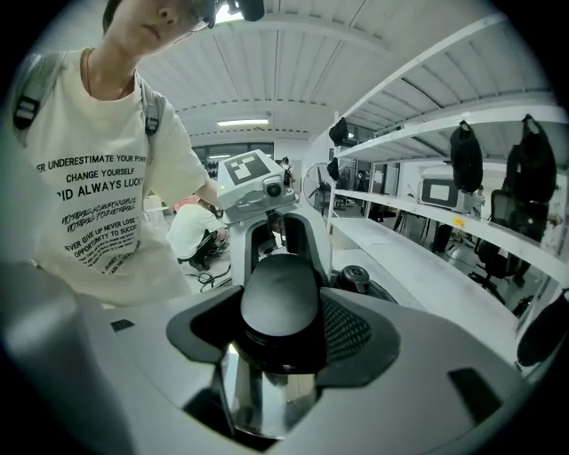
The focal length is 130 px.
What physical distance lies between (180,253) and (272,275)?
1.52 m

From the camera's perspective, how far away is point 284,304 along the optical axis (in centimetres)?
7.8

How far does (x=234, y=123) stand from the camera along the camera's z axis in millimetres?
2653

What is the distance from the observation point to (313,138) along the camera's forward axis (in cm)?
417.1

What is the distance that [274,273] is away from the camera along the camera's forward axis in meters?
0.11

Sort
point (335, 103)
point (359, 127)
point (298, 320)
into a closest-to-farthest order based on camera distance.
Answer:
point (298, 320) → point (359, 127) → point (335, 103)

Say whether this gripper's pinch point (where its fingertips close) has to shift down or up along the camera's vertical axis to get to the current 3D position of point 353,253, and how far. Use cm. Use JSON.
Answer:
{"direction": "down", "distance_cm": 36.8}

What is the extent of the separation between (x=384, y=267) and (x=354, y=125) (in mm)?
1606

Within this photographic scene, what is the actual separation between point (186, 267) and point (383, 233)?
2535 millimetres

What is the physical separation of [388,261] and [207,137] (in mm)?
5732

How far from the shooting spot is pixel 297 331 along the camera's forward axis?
0.204 feet

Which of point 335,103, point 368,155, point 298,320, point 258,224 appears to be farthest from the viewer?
point 335,103

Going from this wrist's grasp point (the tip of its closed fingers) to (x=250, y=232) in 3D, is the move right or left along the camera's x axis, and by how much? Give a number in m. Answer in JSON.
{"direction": "left", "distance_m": 0.030}

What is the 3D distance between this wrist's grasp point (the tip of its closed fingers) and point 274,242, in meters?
0.09

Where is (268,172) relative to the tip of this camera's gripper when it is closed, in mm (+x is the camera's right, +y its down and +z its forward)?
(-11, -121, 64)

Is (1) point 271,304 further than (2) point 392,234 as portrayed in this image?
No

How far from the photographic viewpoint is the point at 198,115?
2.51 meters

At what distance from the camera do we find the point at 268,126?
12.134 ft

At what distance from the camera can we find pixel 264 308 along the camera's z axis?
0.08 m

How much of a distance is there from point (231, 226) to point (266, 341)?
0.426 feet

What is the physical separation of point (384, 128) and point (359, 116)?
1.528ft

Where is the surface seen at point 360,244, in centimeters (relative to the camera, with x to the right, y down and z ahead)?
(65.5, 17.5, 102.8)

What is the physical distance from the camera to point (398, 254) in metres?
0.81

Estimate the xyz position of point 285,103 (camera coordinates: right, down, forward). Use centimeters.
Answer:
(7.9, -264.4, 236.7)

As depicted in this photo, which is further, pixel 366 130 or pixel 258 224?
pixel 366 130

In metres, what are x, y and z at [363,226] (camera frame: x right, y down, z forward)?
(0.913, 0.025, 1.387)

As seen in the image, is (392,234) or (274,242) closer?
(274,242)
